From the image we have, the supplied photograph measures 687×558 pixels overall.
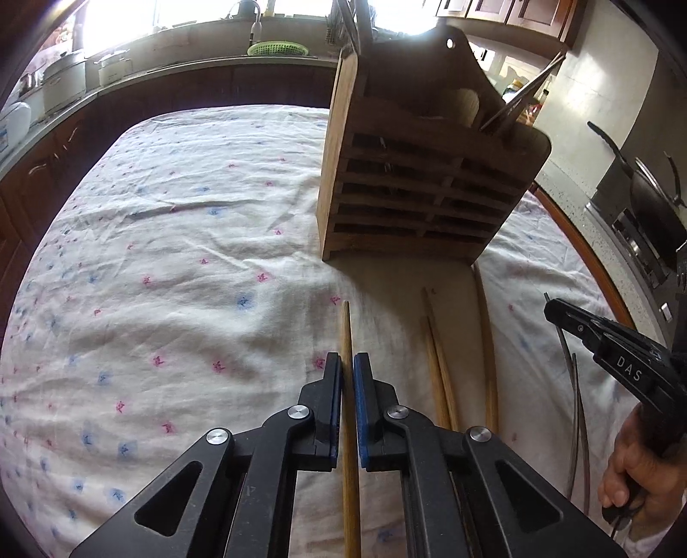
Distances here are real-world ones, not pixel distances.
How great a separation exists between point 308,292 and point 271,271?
30mm

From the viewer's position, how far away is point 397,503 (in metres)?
0.10

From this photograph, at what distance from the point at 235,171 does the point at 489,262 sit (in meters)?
0.28

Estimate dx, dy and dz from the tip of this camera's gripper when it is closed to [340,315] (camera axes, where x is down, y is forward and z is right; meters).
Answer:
(-0.021, 0.034, -0.004)

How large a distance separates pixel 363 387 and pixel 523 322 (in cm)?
18.9

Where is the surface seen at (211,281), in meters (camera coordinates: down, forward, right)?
(-0.008, 0.158, -0.090)

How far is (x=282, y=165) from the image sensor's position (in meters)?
0.26

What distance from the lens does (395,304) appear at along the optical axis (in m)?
0.18

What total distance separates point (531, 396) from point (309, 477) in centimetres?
16.9

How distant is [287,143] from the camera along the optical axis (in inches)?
11.52

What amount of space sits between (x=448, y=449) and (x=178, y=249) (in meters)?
0.20

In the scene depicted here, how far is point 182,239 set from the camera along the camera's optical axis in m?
0.17

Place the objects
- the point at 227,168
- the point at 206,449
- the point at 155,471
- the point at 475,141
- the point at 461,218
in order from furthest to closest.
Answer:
the point at 227,168, the point at 461,218, the point at 475,141, the point at 155,471, the point at 206,449

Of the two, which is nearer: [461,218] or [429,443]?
[429,443]

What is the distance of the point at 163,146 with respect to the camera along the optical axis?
258mm

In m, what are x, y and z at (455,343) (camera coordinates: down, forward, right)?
(0.035, 0.172, 0.076)

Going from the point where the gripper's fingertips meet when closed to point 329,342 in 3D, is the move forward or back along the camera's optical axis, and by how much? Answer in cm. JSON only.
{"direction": "forward", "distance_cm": 2.3}

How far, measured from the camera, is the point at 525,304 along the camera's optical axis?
0.703ft

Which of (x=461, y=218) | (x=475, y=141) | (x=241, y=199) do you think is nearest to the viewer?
(x=475, y=141)

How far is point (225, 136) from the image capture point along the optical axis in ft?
0.94

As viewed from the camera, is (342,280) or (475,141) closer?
(475,141)

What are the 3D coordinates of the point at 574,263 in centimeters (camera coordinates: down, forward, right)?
(-4.7, 30.4, 36.2)

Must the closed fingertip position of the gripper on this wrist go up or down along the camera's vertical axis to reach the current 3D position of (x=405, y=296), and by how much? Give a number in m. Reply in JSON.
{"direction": "up", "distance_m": 0.032}

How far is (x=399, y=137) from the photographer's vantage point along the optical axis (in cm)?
12.0

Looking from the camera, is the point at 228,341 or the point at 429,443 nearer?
the point at 429,443

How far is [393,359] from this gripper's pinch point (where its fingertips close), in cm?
3.8

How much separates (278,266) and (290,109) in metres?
0.37
